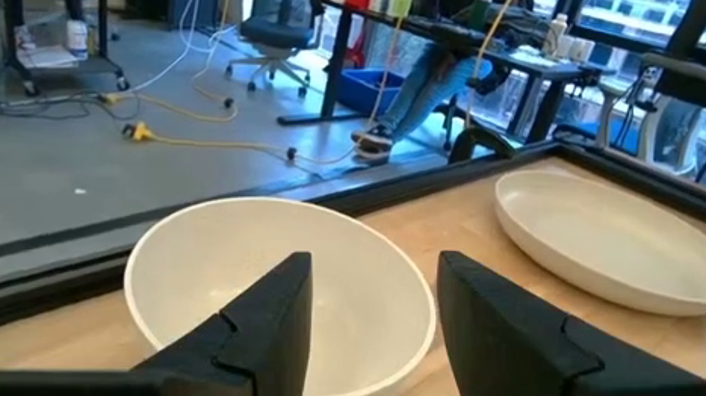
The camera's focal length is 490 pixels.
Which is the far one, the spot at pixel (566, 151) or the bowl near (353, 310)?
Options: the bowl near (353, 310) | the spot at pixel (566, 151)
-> the spot at pixel (566, 151)
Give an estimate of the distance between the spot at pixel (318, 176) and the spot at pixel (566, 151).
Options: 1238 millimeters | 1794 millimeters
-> 1794 millimeters
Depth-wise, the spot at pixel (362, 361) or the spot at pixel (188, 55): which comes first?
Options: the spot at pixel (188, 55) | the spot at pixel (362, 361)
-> the spot at pixel (362, 361)
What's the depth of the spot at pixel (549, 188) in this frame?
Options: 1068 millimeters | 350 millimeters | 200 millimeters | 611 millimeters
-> 611 millimeters
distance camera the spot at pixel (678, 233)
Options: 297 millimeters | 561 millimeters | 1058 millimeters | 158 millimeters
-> 561 millimeters
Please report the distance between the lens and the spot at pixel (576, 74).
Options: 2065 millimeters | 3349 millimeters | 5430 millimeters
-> 2065 millimeters
